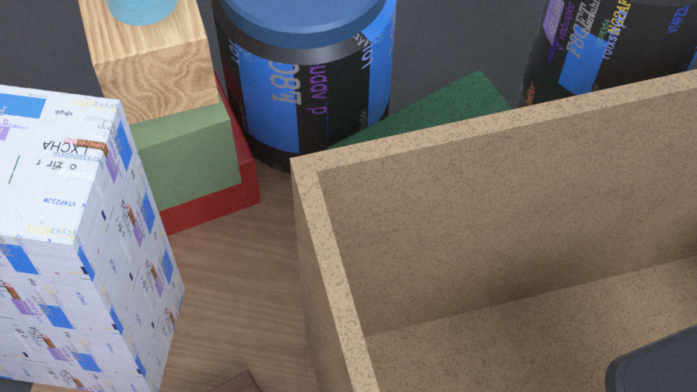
If you measured straight from point (334,85) to the cube located at (151,61) with a ruler, what would you get?
(A) 16cm
(B) 10cm
(C) 26cm
(D) 41cm
-> B
Which one is closer to the lens, point (405,275) or point (395,172), in this image?
(A) point (395,172)
(B) point (405,275)
-> A
How far does the camera sit from the cube located at (151,61)?
(A) 39cm
(B) 21cm
(C) 73cm
(D) 136cm
-> A
Quick one: point (69,190) nearer the lens than point (381,339)?
(A) Yes
(B) No
-> A
the depth at point (5,184)?
(A) 33cm
(B) 16cm
-> A
Need depth of point (334,85) from the camera.
(A) 45cm
(B) 91cm
(C) 184cm
-> A
